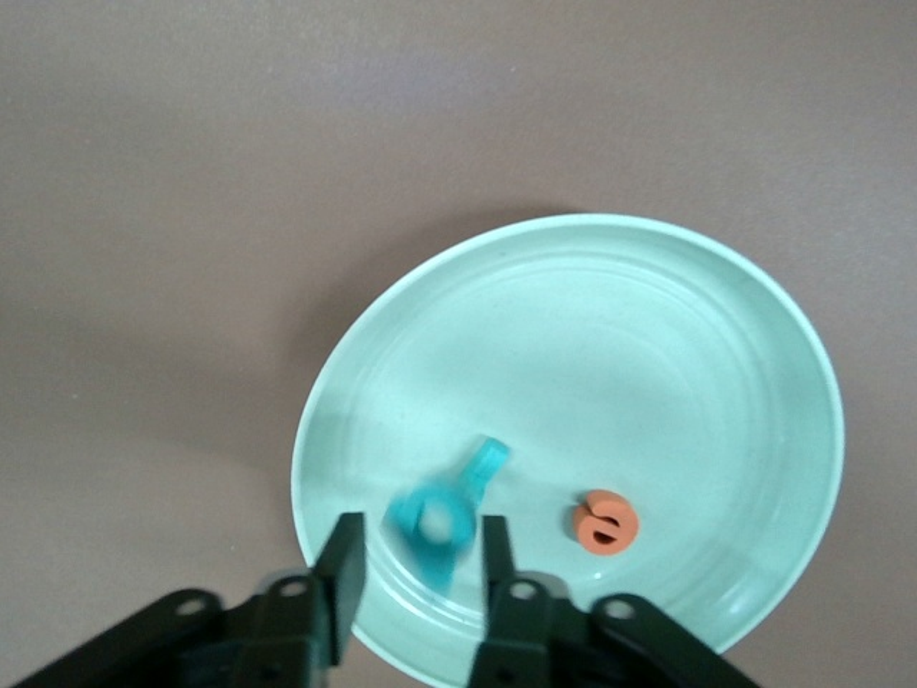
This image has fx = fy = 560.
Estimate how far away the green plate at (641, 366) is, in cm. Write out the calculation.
Actual span ≈ 19.4 cm
Edges: (292, 479), (840, 406)
Span in the image = sqrt((840 - 292)^2 + (479 - 406)^2) = 553 px
Distance = focal length * actual span / span in the image = 560 * 19.4 / 553 = 19.6 cm
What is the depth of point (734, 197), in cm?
19.7
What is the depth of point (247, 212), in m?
0.191
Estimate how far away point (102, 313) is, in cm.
19.9
